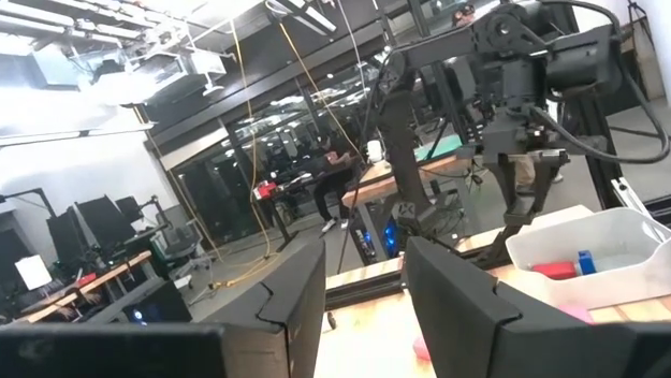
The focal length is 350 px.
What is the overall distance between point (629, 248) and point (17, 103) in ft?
15.886

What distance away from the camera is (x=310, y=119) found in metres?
4.648

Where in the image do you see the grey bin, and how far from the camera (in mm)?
(594, 242), 584 mm

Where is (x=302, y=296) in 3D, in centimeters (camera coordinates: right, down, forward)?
(-0.6, 2.1, 6.7)

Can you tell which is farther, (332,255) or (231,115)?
(231,115)

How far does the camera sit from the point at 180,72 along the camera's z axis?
14.260 feet

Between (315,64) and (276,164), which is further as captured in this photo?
(276,164)

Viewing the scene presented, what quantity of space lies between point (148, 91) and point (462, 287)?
16.635ft

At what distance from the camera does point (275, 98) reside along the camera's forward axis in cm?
467.2

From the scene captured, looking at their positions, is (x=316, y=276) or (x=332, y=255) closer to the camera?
(x=316, y=276)

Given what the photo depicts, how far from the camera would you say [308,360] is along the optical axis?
0.077 m

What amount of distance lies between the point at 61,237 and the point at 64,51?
1882mm

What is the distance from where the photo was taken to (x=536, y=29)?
1.480ft

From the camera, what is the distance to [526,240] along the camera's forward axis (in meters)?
0.618

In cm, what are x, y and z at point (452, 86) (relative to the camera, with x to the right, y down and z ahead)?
(73.8, -64.7, 218.8)

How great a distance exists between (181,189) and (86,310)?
2.286 meters

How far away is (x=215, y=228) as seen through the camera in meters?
5.278

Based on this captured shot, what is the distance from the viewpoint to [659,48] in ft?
11.776
